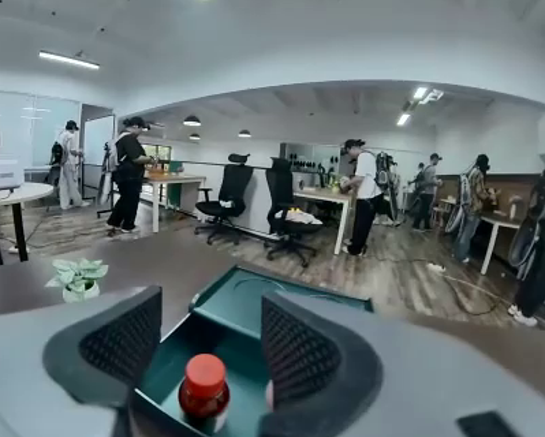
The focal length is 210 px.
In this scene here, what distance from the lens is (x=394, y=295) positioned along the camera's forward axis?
2.00m

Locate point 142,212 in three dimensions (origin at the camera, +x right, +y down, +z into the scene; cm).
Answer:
(-235.2, -6.2, 328.2)

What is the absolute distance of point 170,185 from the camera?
3484 millimetres

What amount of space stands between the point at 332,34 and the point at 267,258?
113.49 inches

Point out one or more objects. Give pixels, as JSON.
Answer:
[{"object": "open teal box", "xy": [245, 402]}]

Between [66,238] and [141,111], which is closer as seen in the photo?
[66,238]

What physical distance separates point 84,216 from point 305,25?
441.5cm

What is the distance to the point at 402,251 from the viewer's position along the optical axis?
3.25 m

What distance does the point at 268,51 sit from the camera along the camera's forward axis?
7.870 feet

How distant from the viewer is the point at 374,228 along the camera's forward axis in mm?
4466

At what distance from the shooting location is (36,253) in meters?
1.25

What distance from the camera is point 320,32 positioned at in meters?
2.10

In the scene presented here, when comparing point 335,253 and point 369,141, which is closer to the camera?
point 335,253

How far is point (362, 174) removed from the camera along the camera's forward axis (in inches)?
109.63

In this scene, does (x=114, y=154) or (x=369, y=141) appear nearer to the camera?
(x=114, y=154)

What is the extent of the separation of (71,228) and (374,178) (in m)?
4.20

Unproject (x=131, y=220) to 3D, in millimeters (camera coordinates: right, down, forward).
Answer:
(-1839, 74, 2319)

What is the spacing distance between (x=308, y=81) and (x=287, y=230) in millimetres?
1875
